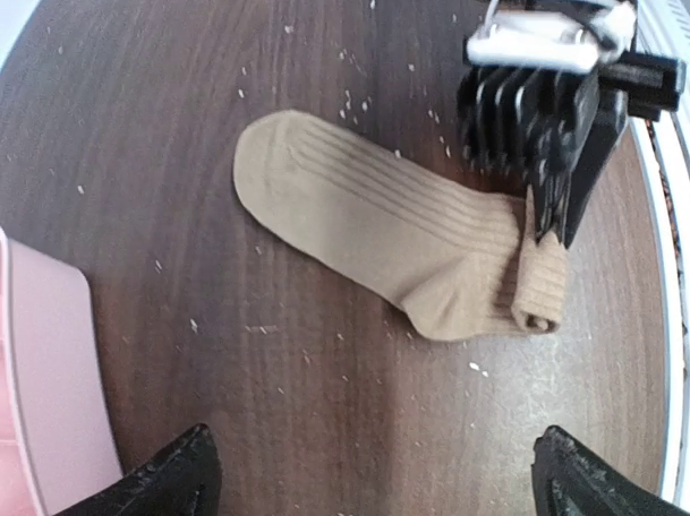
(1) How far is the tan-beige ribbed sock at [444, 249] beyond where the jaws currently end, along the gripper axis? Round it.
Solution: 5 inches
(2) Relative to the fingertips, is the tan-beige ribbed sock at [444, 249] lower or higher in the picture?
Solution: higher
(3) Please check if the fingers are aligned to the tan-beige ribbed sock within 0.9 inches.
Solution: no
